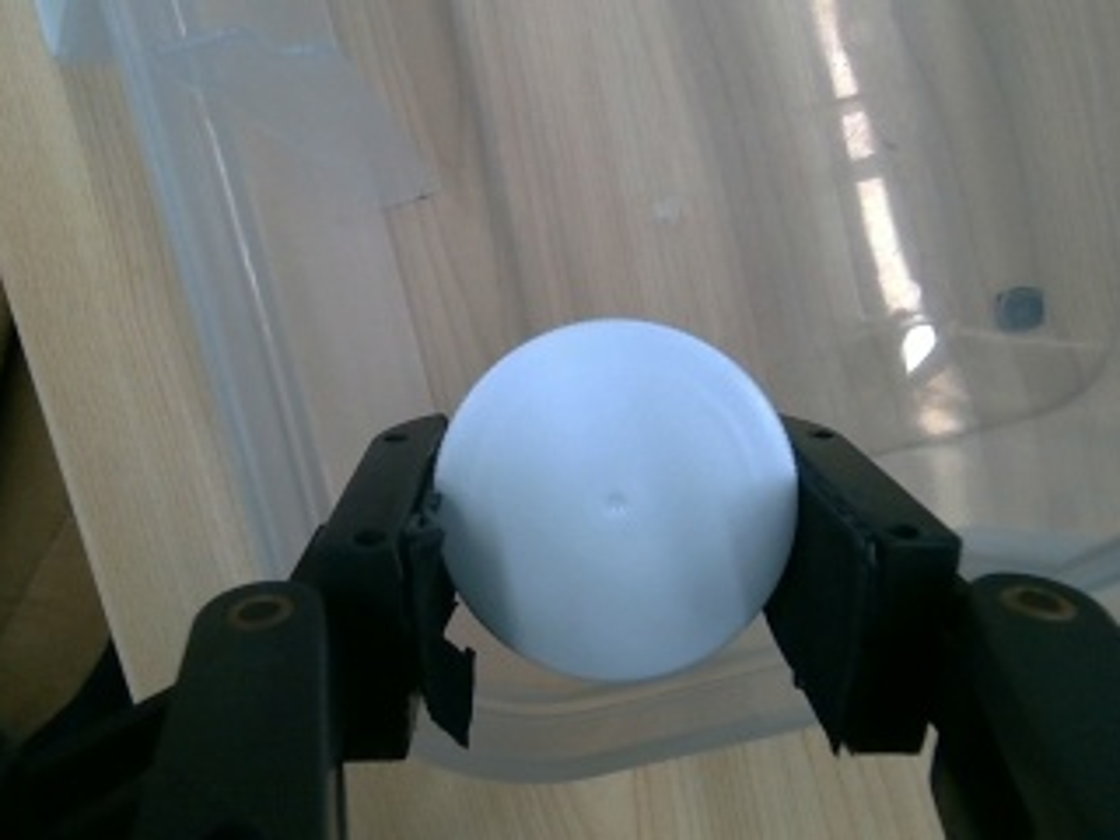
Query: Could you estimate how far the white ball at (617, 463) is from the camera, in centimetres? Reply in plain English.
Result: Along the camera's viewing axis, the white ball at (617, 463) is 7.3 cm out.
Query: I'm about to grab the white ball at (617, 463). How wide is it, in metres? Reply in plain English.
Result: A gripper closing on the white ball at (617, 463) needs an opening of about 0.034 m.
